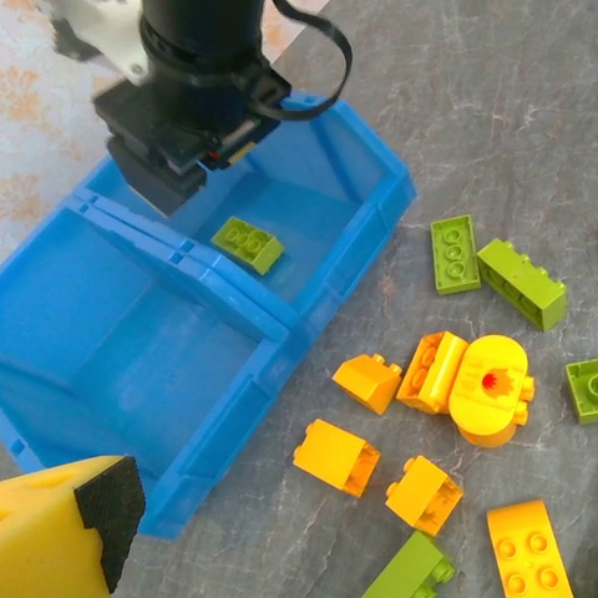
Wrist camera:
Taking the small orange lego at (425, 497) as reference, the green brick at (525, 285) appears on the right side in the photo.
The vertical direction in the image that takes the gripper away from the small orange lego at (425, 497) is up.
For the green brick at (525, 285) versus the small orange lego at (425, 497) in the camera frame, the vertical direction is up.
